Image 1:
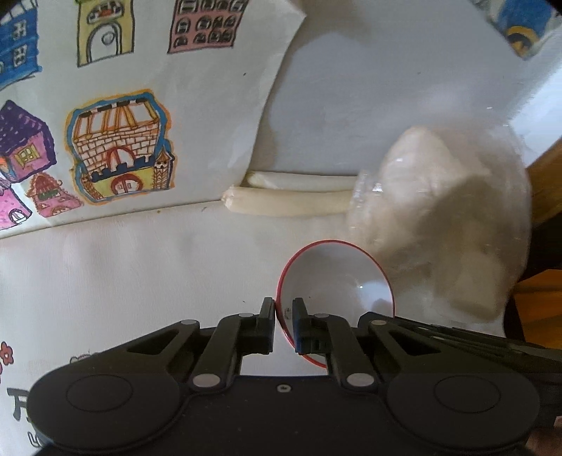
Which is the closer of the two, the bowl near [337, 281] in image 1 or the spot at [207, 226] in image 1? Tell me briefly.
the bowl near [337, 281] in image 1
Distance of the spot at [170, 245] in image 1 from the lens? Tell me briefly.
Maybe 20.7 cm.
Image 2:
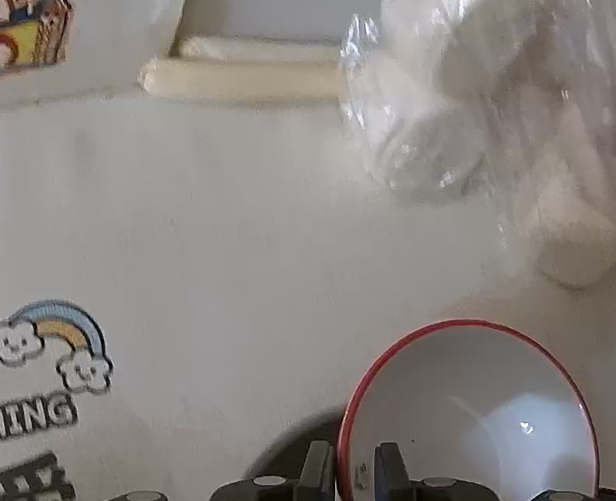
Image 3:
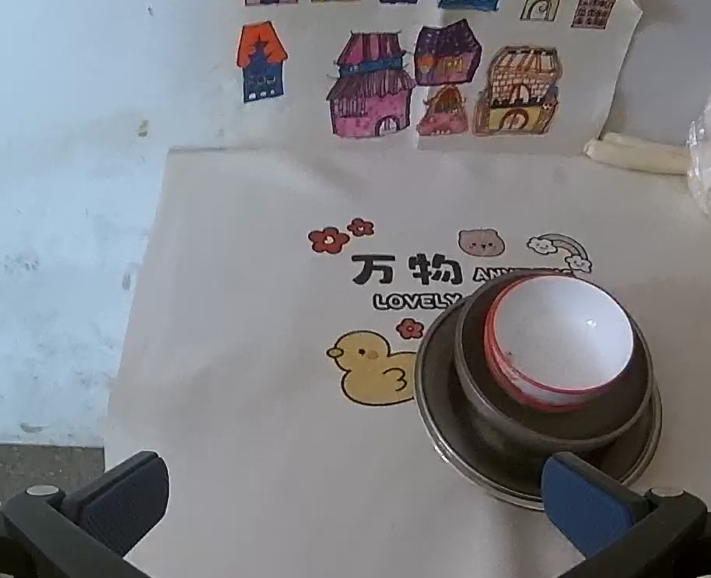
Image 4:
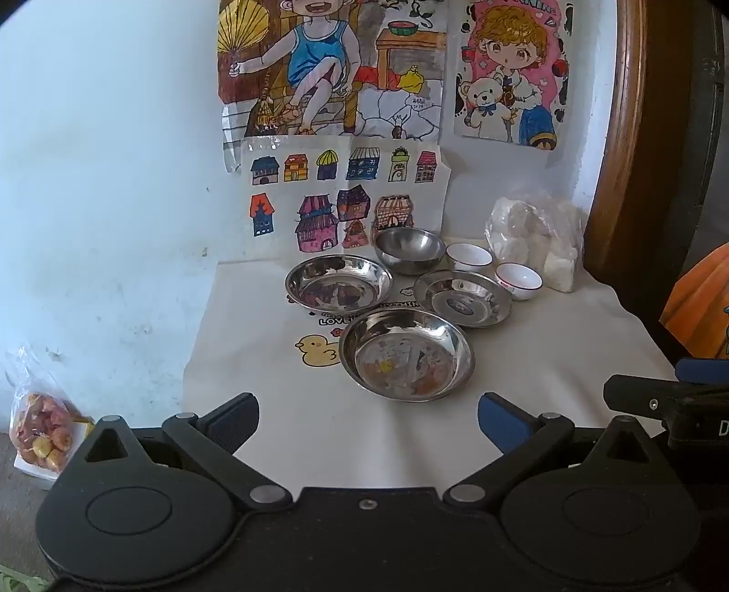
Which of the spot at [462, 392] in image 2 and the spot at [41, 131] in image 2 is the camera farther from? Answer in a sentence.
The more distant is the spot at [41, 131] in image 2.
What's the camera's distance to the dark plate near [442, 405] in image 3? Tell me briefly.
Approximately 33.6 cm.
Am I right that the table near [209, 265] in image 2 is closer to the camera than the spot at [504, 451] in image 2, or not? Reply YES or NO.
NO
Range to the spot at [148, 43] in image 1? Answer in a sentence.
The spot at [148, 43] in image 1 sits about 9.2 cm away.
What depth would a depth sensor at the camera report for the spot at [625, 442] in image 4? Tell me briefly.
7.0 cm from the camera.
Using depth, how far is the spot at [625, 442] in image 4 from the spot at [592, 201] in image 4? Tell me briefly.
Straight line: 75.0 cm.
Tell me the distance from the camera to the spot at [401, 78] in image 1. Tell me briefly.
Somewhere near 15.9 cm.
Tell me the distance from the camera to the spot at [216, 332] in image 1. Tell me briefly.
9.0 cm, roughly.
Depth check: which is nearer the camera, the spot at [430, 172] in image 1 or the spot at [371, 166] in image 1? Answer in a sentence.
I'd say the spot at [430, 172] in image 1.
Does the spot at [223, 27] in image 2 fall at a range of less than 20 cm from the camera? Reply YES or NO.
NO
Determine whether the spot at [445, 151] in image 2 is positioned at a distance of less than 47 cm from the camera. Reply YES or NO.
YES
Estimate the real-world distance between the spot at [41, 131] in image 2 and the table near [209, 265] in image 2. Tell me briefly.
Straight line: 12.1 cm.
